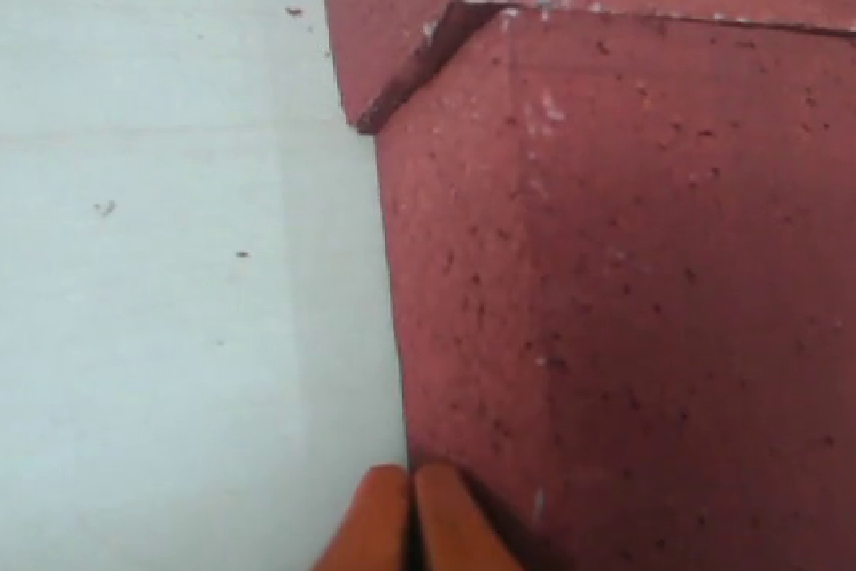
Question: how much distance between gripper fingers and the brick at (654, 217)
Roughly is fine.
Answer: 0.06 m

